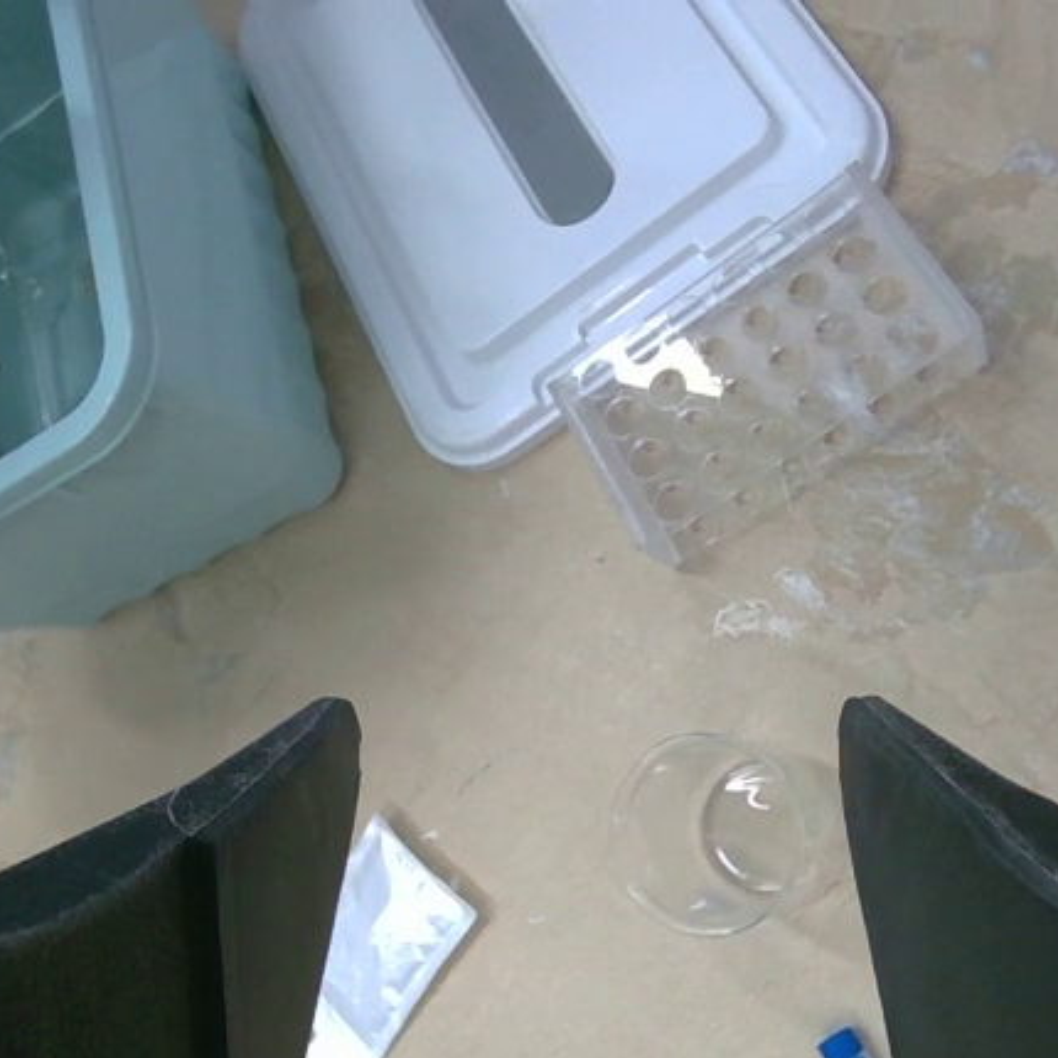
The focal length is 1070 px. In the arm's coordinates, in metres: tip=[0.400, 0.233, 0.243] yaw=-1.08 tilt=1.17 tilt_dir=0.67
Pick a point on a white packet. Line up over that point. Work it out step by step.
White packet: pixel (402, 916)
Going straight down, the gripper lands at: (870, 800)
Gap right in the image ≈ -0.177 m
Gap up in the image ≈ -0.040 m
Image right, in the arm's axes = (cos(yaw), sin(yaw)) = (cos(-1.08), sin(-1.08)) = (0.471, -0.882)
Image up, in the arm's axes = (-sin(yaw), cos(yaw)) = (0.882, 0.471)
Move = gap right * image right + gap up * image up = -0.177 * (0.471, -0.882) + (-0.040) * (0.882, 0.471) = (-0.119, 0.137) m
Goal = tip + move = (0.400, 0.233) + (-0.119, 0.137) = (0.281, 0.370) m
Length of the move = sqrt((-0.119)^2 + 0.137^2) = 0.181 m
Already lined up (within 0.02 m)? 0.181 >= 0.02, so no
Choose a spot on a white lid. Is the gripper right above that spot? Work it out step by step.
White lid: pixel (670, 121)
Going straight down, the gripper lands at: (870, 800)
Gap right in the image ≈ -0.056 m
Gap up in the image ≈ 0.259 m
Image right, in the arm's axes = (cos(yaw), sin(yaw)) = (cos(-1.08), sin(-1.08)) = (0.471, -0.882)
Image up, in the arm's axes = (-sin(yaw), cos(yaw)) = (0.882, 0.471)
Move = gap right * image right + gap up * image up = -0.056 * (0.471, -0.882) + 0.259 * (0.882, 0.471) = (0.202, 0.171) m
Goal = tip + move = (0.400, 0.233) + (0.202, 0.171) = (0.602, 0.404) m
Length of the move = sqrt(0.202^2 + 0.171^2) = 0.265 m
Lined up (within 0.02 m)? 0.265 >= 0.02, so no
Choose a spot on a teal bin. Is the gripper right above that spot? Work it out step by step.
Teal bin: pixel (114, 252)
Going straight down, the gripper lands at: (870, 800)
Gap right in the image ≈ -0.195 m
Gap up in the image ≈ 0.163 m
Image right, in the arm's axes = (cos(yaw), sin(yaw)) = (cos(-1.08), sin(-1.08)) = (0.471, -0.882)
Image up, in the arm's axes = (-sin(yaw), cos(yaw)) = (0.882, 0.471)
Move = gap right * image right + gap up * image up = -0.195 * (0.471, -0.882) + 0.163 * (0.882, 0.471) = (0.052, 0.249) m
Goal = tip + move = (0.400, 0.233) + (0.052, 0.249) = (0.452, 0.482) m
Length of the move = sqrt(0.052^2 + 0.249^2) = 0.254 m
Lined up (within 0.02 m)? 0.254 >= 0.02, so no
